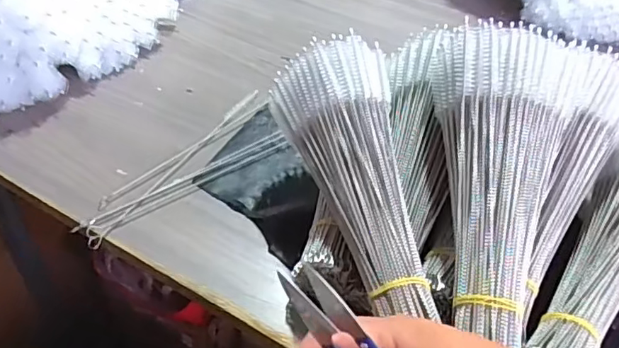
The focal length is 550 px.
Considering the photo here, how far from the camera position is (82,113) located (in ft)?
1.751

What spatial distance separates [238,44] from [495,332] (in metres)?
0.464

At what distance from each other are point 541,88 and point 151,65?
412mm

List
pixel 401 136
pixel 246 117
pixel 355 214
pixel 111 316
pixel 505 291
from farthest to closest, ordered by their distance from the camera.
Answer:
pixel 111 316 > pixel 246 117 > pixel 401 136 > pixel 355 214 > pixel 505 291

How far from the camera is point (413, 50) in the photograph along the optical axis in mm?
458

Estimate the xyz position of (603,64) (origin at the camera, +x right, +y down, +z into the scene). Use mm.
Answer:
(221, -82, 411)

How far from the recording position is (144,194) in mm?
460

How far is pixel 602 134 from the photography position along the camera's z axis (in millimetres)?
397

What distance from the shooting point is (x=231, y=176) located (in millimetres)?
478

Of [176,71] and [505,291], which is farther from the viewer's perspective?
[176,71]

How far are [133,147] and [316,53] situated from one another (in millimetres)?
203

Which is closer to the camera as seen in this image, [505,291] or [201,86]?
[505,291]

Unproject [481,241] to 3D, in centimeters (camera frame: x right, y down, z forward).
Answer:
(10.6, 4.2, 33.5)

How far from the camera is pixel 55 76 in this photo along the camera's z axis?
530 millimetres

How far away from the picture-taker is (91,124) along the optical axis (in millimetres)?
522

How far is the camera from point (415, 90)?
0.440 metres

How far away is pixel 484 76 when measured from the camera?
368 mm

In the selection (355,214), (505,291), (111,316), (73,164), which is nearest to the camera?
(505,291)

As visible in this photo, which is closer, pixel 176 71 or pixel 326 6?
pixel 176 71

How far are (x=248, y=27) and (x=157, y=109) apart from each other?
0.195m

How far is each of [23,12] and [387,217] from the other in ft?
1.205

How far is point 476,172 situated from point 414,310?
9.9 centimetres

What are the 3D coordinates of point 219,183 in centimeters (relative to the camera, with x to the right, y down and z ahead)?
(-7.7, 0.8, 47.1)
